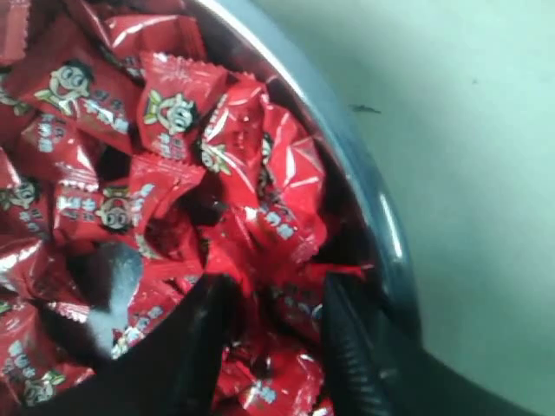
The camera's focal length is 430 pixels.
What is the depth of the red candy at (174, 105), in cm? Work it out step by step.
Real size ~ 3.2 cm
Edges: (163, 156), (185, 59)
Apparent size = sqrt((185 - 163)**2 + (156 - 59)**2) = 99 px
Depth = focal length * real size / apparent size = 430 * 3.2 / 99 = 13.9 cm
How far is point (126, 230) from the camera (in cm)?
14.3
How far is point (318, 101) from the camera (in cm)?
10.2
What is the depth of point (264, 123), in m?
0.117
